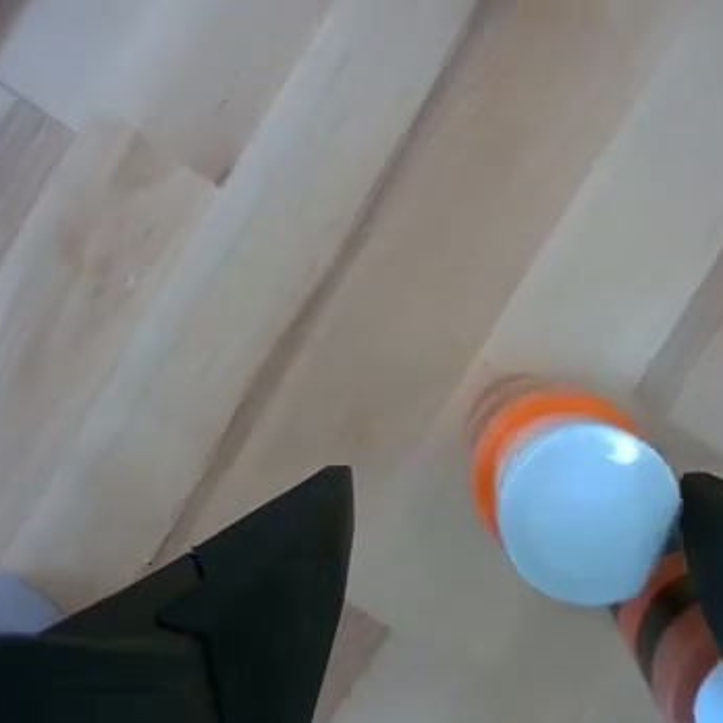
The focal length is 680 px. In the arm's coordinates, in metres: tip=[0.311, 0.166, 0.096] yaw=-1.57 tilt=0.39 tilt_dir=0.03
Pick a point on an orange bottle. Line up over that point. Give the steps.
Orange bottle: at (576, 510)
Spot straight below the gripper: (519, 497)
Gap right in the image ≈ 0.007 m
Gap up in the image ≈ 0.000 m
Image right, in the arm's axes = (cos(yaw), sin(yaw)) = (cos(-1.57), sin(-1.57)) = (0.001, -1.000)
Image up, in the arm's axes = (-sin(yaw), cos(yaw)) = (1.000, 0.001)
Move = gap right × image right + gap up × image up = 0.007 × (0.001, -1.000) + 0.000 × (1.000, 0.001) = (0.000, -0.007) m
Target = tip + move = (0.311, 0.166) + (0.000, -0.007) = (0.311, 0.159) m
Distance to move = √(0.000² + (-0.007)²) = 0.007 m
Lined up already (within 0.02 m)? 0.007 < 0.02, so yes
